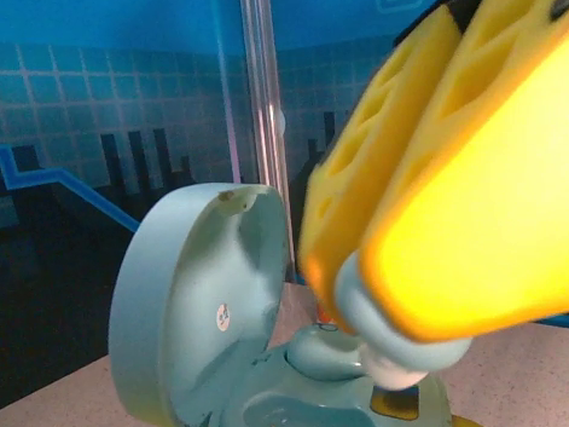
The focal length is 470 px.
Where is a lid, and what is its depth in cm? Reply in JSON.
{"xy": [196, 300], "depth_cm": 8.3}
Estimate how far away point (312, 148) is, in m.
0.848
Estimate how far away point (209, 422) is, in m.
0.075
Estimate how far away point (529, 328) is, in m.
0.649
